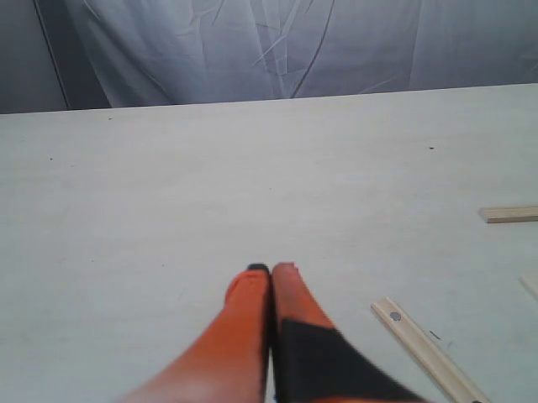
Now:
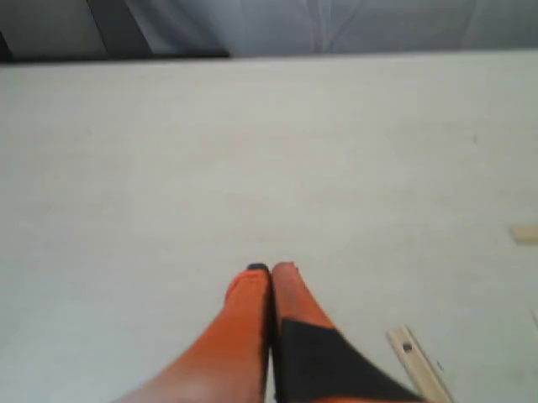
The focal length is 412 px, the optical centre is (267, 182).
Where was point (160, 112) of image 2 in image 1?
[123, 143]
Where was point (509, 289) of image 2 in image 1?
[492, 260]
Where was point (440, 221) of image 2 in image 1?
[410, 210]
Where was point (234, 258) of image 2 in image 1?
[199, 251]
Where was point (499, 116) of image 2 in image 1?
[450, 136]
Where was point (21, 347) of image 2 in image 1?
out of view
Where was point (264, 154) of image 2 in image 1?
[230, 169]
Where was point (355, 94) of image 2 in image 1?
[315, 125]
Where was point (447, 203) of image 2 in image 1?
[415, 197]
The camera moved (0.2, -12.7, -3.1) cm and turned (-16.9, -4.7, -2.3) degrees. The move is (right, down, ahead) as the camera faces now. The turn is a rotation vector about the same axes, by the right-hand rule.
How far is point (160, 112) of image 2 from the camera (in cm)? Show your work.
Match in image 1: (123, 143)
Lens distortion: small
Without the rotation = (123, 143) rotated by (16.9, 4.7, 2.3) degrees = (155, 10)
Shift in y = 10 − 112 = -102 px
Pixels from centre = 10 − 182 = -172 px
Depth = (focal length × move down − pixels from centre × move ahead) ÷ shift = (412 × (-12.7) − (-172) × (-3.1)) ÷ (-102) = (-5232.4 − 533.2) ÷ (-102) = -5765.6 ÷ (-102) = 56.5 cm
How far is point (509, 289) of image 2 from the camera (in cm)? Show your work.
Match in image 1: (492, 260)
Lens distortion: small
Without the rotation = (492, 260) rotated by (16.9, 4.7, 2.3) degrees = (533, 148)
Shift in y = 148 − 289 = -141 px
Pixels from centre = 148 − 182 = -34 px
Depth = (focal length × move down − pixels from centre × move ahead) ÷ shift = (412 × (-12.7) − (-34) × (-3.1)) ÷ (-141) = (-5232.4 − 105.4) ÷ (-141) = -5337.8 ÷ (-141) = 37.9 cm
